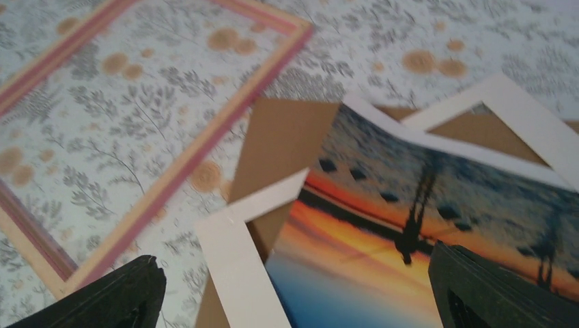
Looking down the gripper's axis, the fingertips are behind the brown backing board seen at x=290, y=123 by 27.7cm.
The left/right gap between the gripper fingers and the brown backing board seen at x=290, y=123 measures 1.0cm to the left.
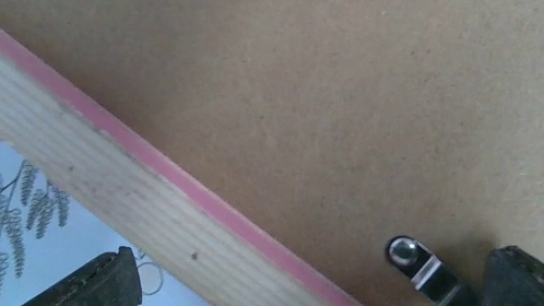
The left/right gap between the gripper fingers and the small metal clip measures 2.8cm to the right.
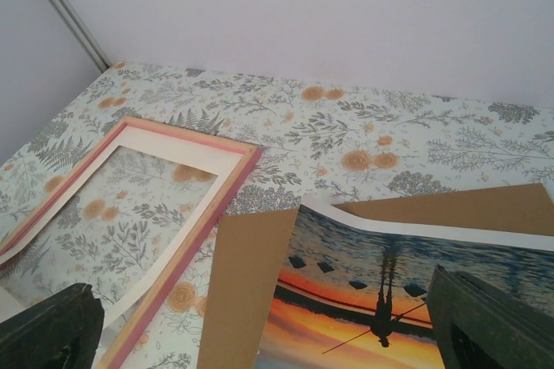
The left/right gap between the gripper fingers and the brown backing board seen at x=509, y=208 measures 28.0cm to the right.
